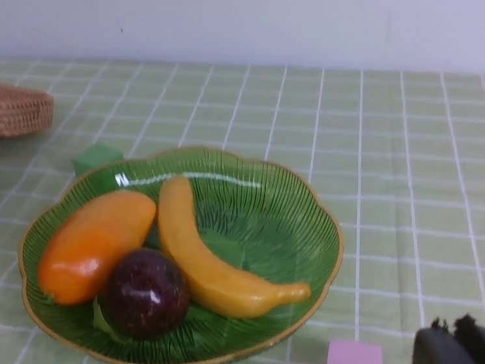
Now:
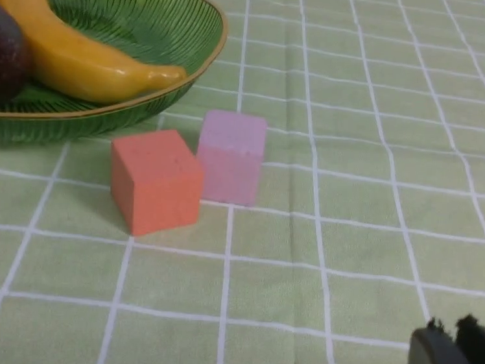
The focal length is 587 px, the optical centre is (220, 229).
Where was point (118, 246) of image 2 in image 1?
out of view
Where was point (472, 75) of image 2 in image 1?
out of view
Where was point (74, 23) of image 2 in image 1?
[216, 227]
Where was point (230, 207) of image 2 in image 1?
out of view
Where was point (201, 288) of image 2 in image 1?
out of view
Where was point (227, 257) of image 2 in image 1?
out of view
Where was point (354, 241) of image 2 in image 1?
out of view
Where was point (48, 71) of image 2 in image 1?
[200, 298]
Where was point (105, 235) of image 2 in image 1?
out of view
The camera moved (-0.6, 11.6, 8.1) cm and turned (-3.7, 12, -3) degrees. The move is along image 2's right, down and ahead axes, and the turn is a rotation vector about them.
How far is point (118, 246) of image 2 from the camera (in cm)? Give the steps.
Same point in image 1: out of view, so can't triangulate
Estimated depth ≈ 28.7 cm
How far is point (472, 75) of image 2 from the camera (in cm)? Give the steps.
Same point in image 1: out of view, so can't triangulate
Estimated depth ≈ 47.1 cm
